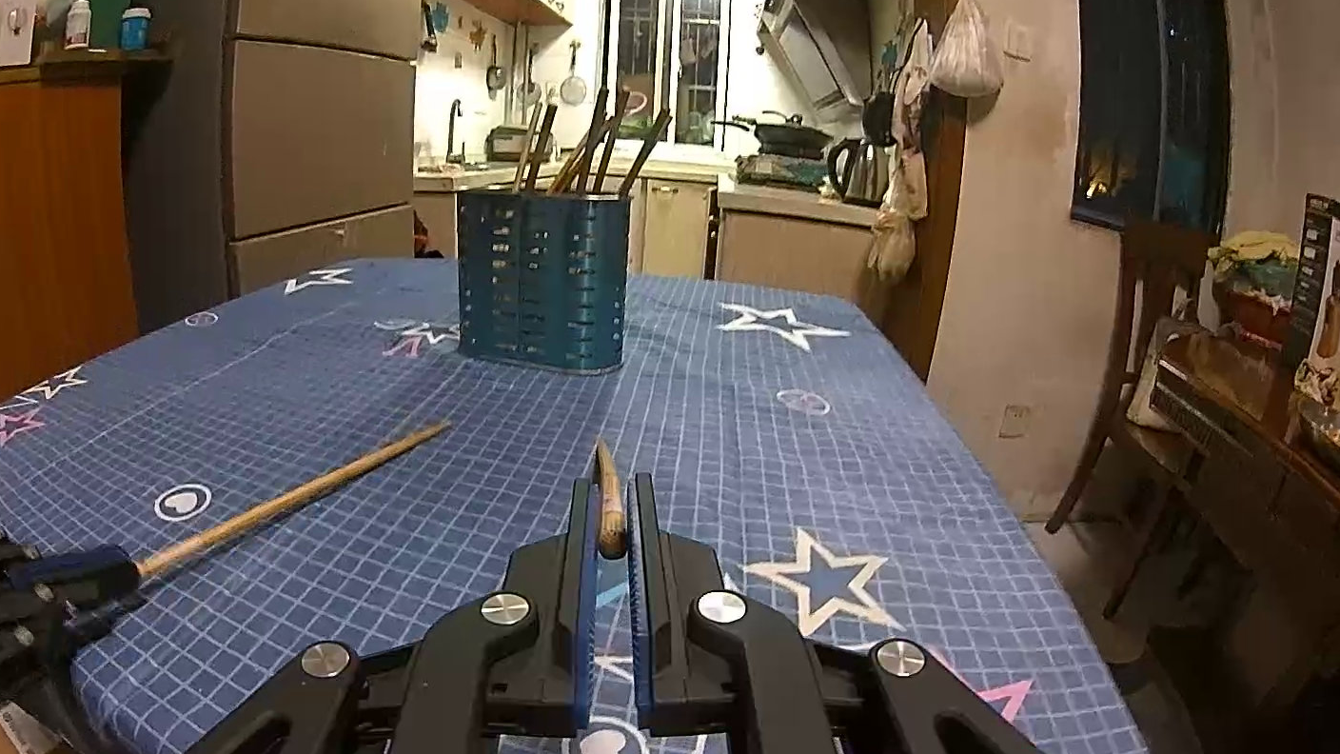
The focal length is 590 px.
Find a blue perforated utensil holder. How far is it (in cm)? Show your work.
Pixel: (539, 260)
Endpoints: (536, 365), (544, 194)
Size in pixels = √((544 − 536)² + (365 − 194)²) = 171 px
True size ≈ 13.8 cm
Distance = focal length × true size / size in pixels = 590 × 13.8 / 171 = 47.6 cm
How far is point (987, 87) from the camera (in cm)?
106.4
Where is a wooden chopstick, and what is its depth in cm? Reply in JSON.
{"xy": [237, 525], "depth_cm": 23.5}
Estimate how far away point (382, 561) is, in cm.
23.9
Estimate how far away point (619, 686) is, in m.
0.182
